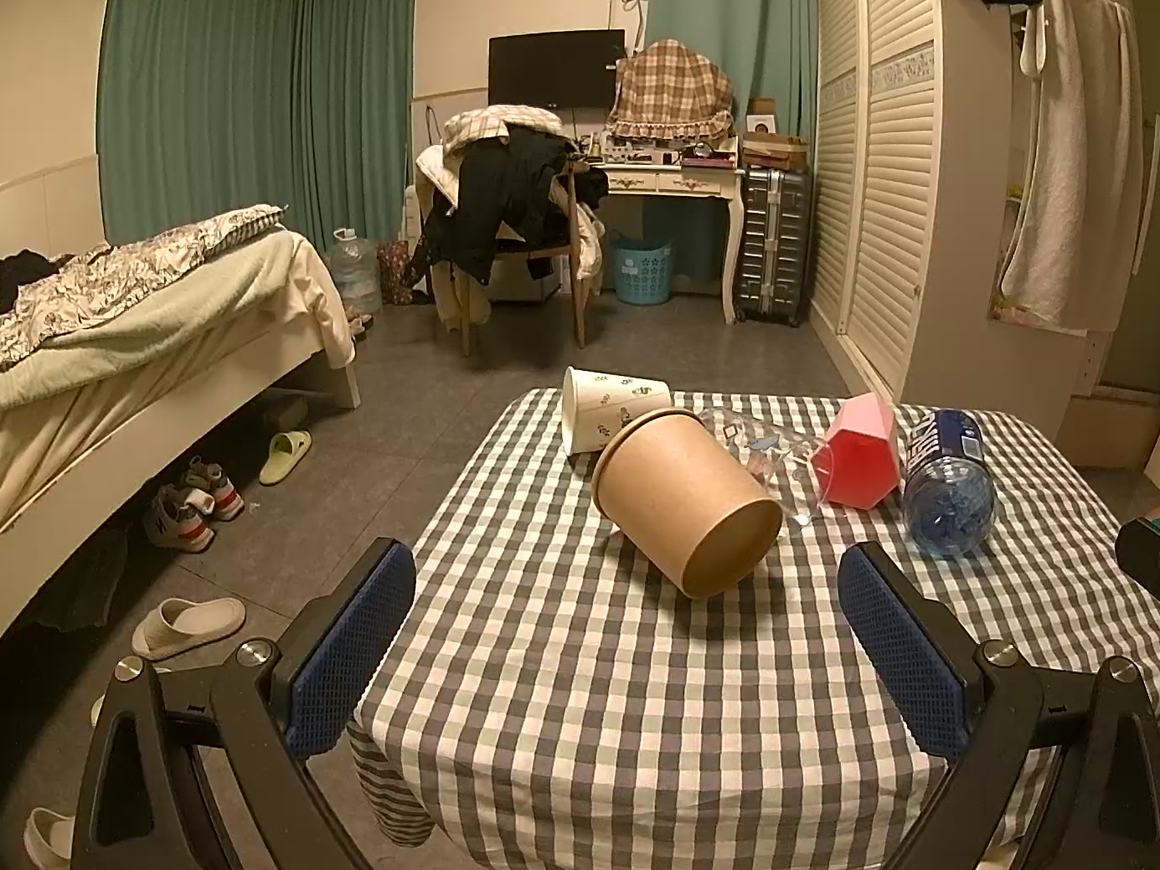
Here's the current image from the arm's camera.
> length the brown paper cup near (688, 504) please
4.6 in
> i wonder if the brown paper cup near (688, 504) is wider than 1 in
Yes
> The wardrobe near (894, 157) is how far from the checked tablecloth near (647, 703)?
66.7 in
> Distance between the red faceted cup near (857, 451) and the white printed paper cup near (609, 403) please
7.6 in
